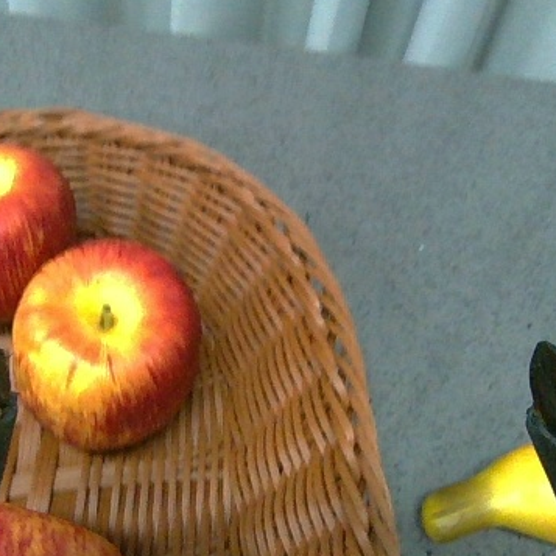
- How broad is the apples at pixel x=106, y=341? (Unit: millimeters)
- 63 millimeters or so.
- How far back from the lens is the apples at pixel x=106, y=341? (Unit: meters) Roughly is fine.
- I'd say 0.20 meters.
